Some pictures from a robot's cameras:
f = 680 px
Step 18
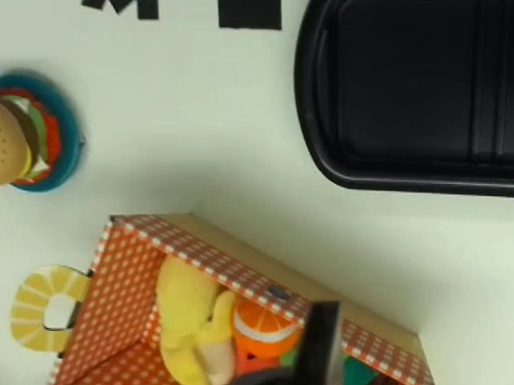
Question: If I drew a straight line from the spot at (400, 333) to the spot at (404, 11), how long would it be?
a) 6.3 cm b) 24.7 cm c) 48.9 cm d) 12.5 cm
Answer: b

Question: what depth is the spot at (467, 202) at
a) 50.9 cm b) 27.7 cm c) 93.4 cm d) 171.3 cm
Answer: a

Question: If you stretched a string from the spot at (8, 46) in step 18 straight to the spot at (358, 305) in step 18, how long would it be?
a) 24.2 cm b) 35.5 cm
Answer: b

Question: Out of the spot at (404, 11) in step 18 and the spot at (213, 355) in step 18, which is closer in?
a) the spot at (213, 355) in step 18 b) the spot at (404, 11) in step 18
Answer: b

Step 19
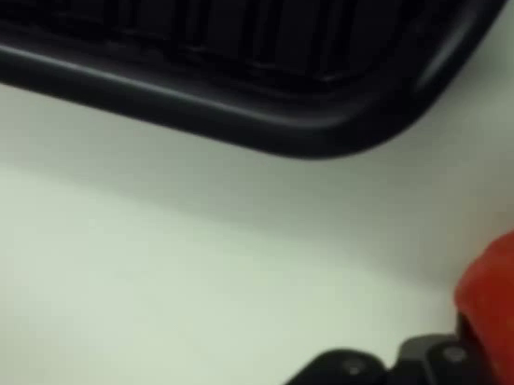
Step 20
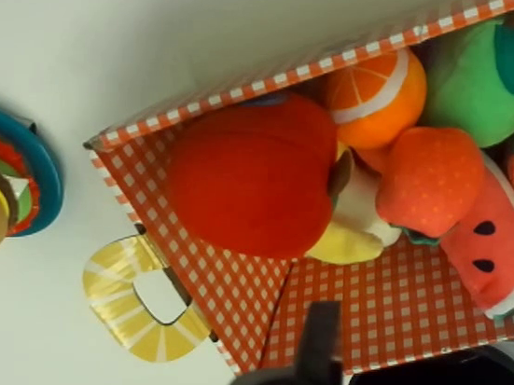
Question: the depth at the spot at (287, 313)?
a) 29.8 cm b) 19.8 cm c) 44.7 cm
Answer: c

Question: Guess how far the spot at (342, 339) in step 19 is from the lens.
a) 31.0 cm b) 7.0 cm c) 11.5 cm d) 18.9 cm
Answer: d

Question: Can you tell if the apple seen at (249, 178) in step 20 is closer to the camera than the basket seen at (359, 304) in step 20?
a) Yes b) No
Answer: a

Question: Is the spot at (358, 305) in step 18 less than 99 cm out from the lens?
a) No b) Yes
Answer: b

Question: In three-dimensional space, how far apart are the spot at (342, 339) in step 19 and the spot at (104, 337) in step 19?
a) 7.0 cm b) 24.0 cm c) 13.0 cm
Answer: a

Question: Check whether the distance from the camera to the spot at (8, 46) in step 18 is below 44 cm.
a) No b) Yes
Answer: a

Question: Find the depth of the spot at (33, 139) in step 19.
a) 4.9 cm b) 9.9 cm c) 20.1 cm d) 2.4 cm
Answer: c

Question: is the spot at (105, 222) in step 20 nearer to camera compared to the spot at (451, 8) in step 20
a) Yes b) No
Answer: b

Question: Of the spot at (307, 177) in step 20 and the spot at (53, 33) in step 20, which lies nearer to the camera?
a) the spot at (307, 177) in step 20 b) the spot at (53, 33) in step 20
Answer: a

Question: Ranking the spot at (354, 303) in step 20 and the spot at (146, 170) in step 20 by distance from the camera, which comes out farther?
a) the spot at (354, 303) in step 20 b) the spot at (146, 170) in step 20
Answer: a

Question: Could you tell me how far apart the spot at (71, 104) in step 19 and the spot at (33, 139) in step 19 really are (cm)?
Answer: 1.5 cm

